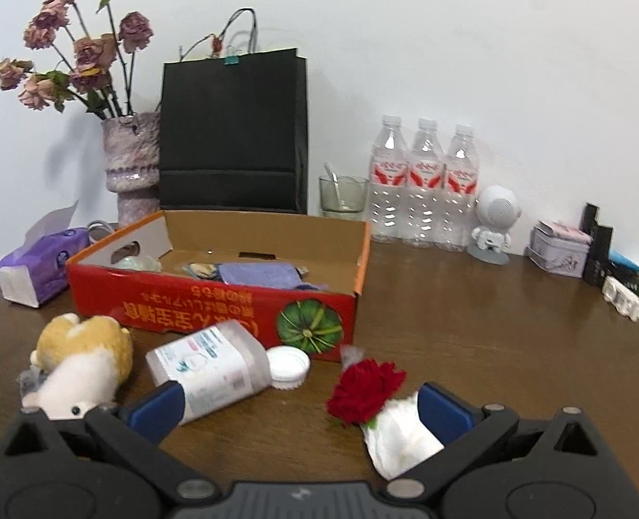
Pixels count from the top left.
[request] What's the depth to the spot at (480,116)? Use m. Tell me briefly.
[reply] Roughly 0.570 meters.
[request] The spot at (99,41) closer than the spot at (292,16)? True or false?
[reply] True
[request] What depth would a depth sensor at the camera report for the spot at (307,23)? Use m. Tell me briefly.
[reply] Close to 0.557 meters.
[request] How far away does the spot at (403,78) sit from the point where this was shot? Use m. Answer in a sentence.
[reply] It's about 0.572 meters away.
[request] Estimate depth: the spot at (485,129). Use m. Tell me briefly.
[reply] 0.577 meters.
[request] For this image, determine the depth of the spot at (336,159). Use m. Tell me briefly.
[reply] 0.649 meters.
